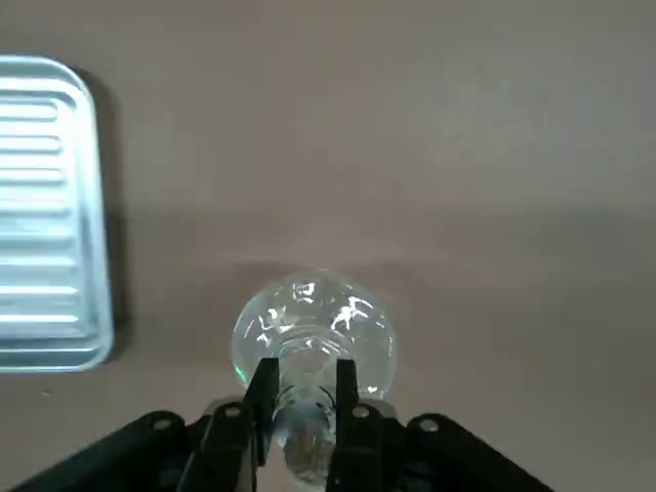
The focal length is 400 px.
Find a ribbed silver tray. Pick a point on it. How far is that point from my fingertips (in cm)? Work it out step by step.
Where the fingertips would meet: at (308, 380), depth ~ 15.6 cm
Ribbed silver tray: at (55, 312), depth ~ 26.9 cm
Forward = object depth - fingertip depth = 26.9 - 15.6 = 11.3 cm
Right of the fingertips ~ -17.9 cm
Down from the fingertips ~ -0.9 cm
Distance = sqrt(forward**2 + right**2 + down**2) = sqrt(11.3**2 + (-17.9)**2 + (-0.9)**2) = 21.2 cm
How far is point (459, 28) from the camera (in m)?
0.250
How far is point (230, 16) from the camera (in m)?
0.243
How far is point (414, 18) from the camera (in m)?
0.248
